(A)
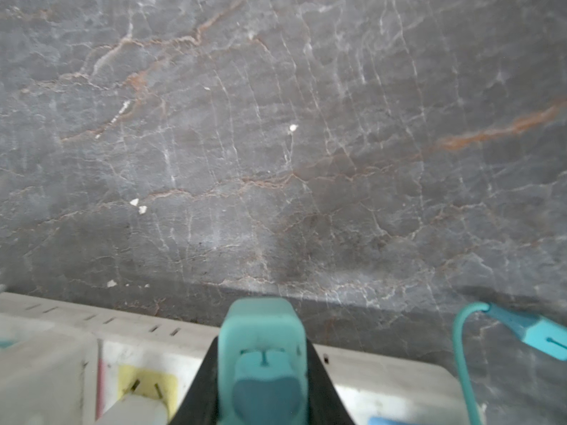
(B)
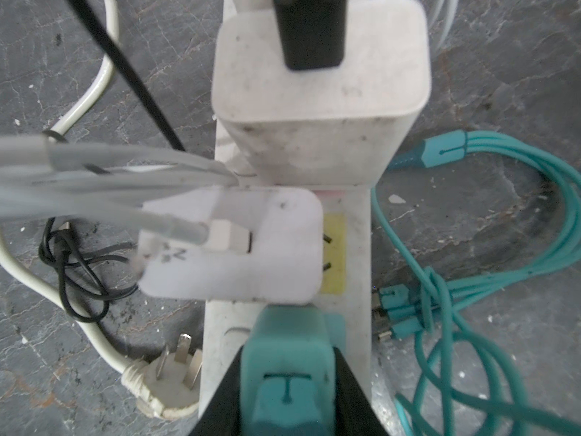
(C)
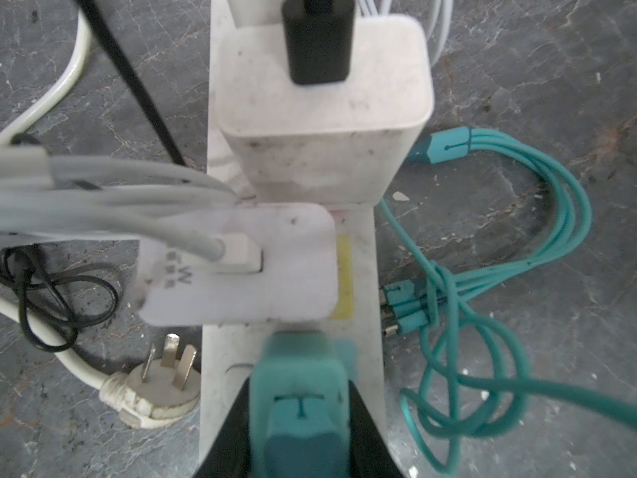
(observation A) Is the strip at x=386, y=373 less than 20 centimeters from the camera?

yes

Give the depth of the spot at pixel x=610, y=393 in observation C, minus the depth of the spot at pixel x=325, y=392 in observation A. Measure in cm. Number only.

7.2

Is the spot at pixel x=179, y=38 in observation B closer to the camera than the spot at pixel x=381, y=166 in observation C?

no

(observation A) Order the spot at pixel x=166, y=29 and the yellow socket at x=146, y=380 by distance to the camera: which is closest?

yellow socket at x=146, y=380

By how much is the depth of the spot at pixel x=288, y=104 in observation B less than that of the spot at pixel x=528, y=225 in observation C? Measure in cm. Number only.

8.9

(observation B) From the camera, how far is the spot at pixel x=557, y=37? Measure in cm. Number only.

13.4

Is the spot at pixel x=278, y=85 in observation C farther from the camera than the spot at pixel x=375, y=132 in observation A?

no

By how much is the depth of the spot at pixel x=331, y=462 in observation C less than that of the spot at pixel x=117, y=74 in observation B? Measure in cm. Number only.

10.8

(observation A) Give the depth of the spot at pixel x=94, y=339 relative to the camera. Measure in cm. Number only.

11.6

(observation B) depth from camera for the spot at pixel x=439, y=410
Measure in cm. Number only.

12.4

